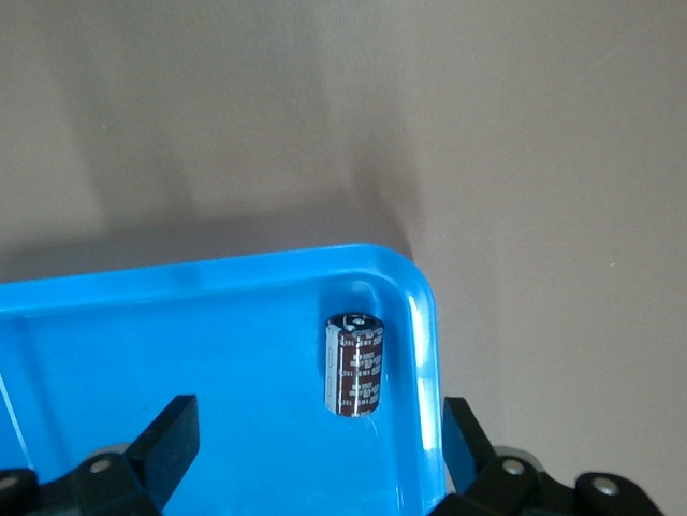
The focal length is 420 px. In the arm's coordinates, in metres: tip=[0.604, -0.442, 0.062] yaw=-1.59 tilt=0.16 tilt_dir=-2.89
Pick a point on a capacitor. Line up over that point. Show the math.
Capacitor: pixel (354, 333)
Going straight down, the gripper lands at: (322, 362)
Gap right in the image ≈ 0.016 m
Gap up in the image ≈ 0.018 m
Image right, in the arm's axes = (cos(yaw), sin(yaw)) = (cos(-1.59), sin(-1.59)) = (-0.019, -1.000)
Image up, in the arm's axes = (-sin(yaw), cos(yaw)) = (1.000, -0.019)
Move = gap right × image right + gap up × image up = 0.016 × (-0.019, -1.000) + 0.018 × (1.000, -0.019) = (0.018, -0.016) m
New position = tip + move = (0.604, -0.442) + (0.018, -0.016) = (0.622, -0.458) m
Length of the move = √(0.018² + (-0.016)²) = 0.024 m
Lined up already (within 0.02 m)? 0.024 ≥ 0.02, so no
